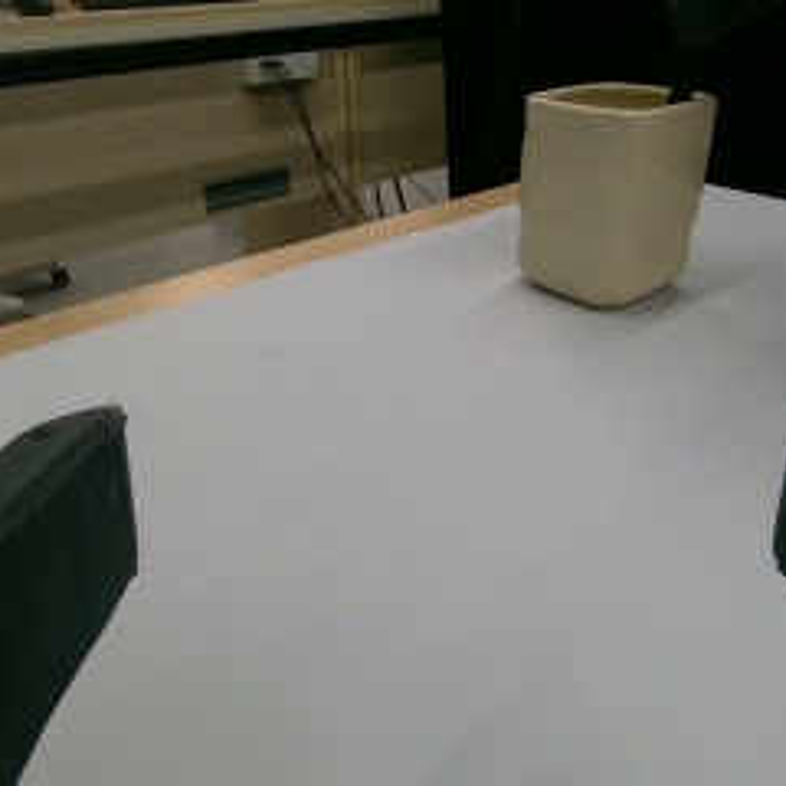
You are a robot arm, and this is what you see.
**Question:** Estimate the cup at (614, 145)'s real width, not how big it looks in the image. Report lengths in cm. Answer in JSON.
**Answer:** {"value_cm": 9.6}

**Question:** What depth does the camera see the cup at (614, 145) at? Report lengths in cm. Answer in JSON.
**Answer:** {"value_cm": 35.2}

